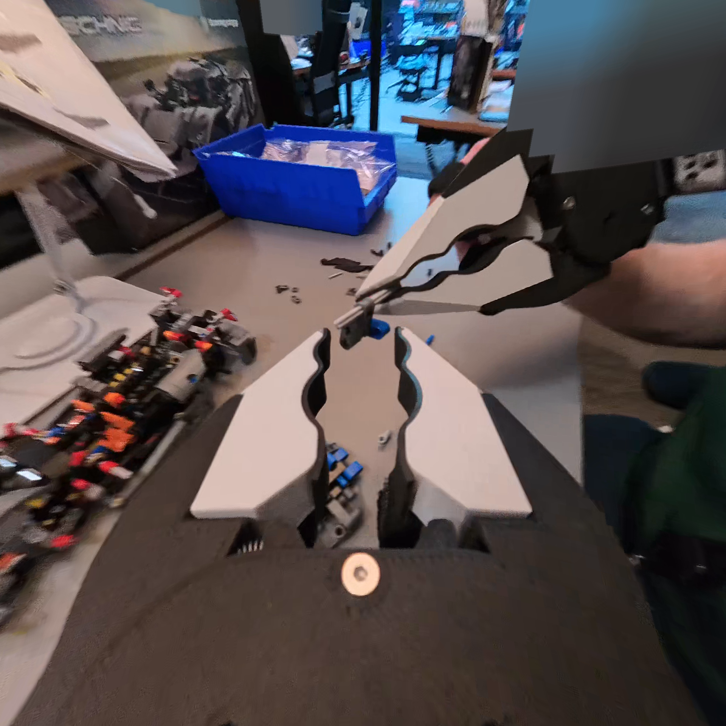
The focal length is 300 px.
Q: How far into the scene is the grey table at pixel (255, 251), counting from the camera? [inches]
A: 18.9
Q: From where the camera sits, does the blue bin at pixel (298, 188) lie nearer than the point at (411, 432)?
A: no
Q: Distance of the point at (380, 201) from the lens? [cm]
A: 53.8
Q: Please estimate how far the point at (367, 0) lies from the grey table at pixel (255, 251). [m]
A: 4.949
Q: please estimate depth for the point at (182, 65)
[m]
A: 0.460
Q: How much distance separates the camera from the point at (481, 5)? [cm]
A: 159.4
